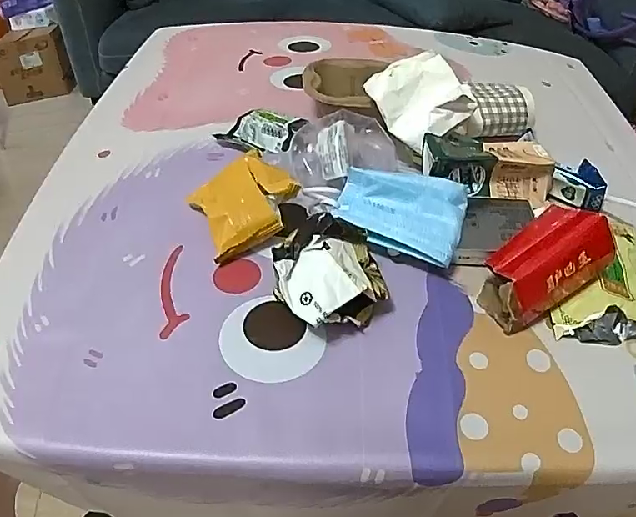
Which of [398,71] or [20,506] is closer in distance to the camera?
[398,71]

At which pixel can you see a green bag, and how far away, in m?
(620, 304), 0.319 m

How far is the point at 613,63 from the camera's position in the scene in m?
1.493

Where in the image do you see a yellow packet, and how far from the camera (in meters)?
(241, 213), 0.364 meters

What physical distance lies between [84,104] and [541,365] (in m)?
2.051

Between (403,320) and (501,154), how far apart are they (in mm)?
166

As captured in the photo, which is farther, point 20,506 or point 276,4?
point 276,4

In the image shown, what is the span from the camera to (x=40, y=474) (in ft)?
0.918

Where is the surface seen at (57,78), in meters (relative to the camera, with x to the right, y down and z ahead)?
(-1.090, -0.825, 1.911)

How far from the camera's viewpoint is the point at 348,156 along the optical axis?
1.348ft

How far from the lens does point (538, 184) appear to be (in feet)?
1.320

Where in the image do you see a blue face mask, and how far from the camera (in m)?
[403,213], 0.352 m

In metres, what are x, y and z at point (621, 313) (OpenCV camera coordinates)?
(0.216, 0.029, 0.320)

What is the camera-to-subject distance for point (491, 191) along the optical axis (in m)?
0.405

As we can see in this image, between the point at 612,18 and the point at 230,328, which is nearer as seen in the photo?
the point at 230,328

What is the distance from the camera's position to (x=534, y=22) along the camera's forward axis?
1.583 m

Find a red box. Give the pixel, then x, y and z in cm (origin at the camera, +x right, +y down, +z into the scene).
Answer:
[558, 258], at (15.0, -0.5, 30.0)

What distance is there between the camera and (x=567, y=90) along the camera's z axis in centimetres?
62.0

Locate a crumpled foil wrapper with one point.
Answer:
(328, 283)

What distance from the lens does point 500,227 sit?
0.363 meters

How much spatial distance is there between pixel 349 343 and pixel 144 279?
15.4 centimetres

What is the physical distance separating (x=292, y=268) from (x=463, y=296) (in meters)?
0.125
